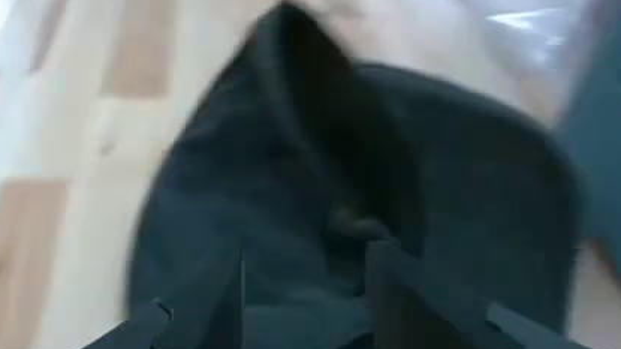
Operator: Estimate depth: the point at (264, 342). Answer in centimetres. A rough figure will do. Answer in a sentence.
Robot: The camera is 19 cm from the point at (264, 342).
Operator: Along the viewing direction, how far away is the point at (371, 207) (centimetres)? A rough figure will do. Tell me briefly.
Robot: Estimated at 24 cm.
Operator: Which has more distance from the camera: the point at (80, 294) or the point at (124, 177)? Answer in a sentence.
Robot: My answer is the point at (124, 177).
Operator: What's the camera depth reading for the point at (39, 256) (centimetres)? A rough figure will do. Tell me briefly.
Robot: About 23 cm.
